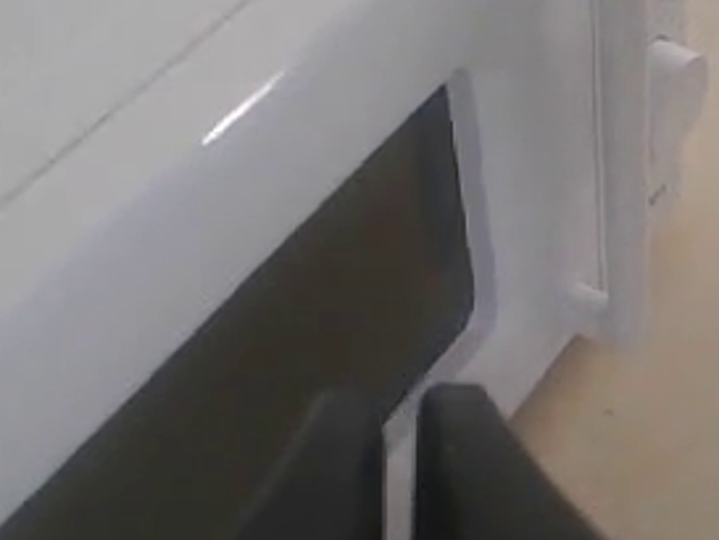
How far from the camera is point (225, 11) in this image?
33.8 centimetres

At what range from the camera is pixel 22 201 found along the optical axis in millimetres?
300

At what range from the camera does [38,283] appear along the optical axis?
0.281 metres

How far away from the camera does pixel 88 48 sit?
33.5 centimetres

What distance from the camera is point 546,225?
46.6cm

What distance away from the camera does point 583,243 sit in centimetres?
49.4

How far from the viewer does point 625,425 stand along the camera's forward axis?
537 mm

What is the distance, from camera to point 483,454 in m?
0.103

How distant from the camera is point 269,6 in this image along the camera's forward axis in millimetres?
338
